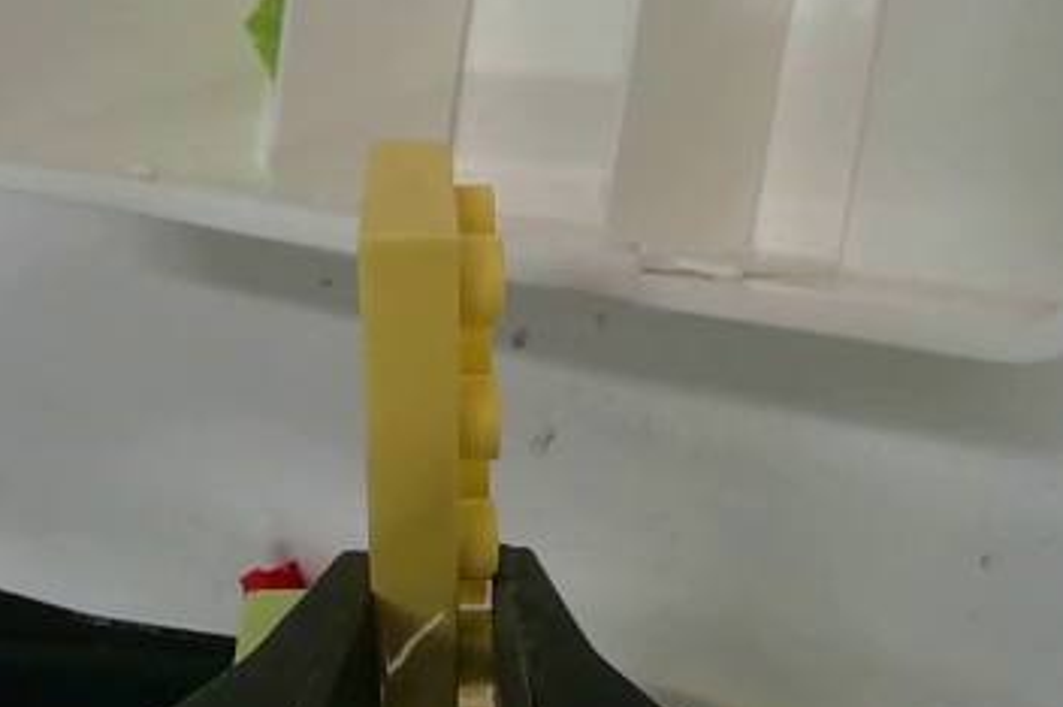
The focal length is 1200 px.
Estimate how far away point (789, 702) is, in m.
0.267
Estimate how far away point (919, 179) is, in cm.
24.4
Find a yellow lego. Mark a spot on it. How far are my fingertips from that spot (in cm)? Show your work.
Where the fingertips would meet: pixel (441, 574), depth ≈ 14.9 cm
Yellow lego: pixel (427, 252), depth ≈ 11.2 cm
Forward = object depth - fingertip depth = 11.2 - 14.9 = -3.7 cm
Right of the fingertips ≈ 0.0 cm
Down from the fingertips ≈ -3.5 cm
Straight-line distance = √(forward² + right² + down²) = √((-3.7)² + 0.0² + (-3.5)²) = 5.1 cm
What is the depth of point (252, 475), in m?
0.369
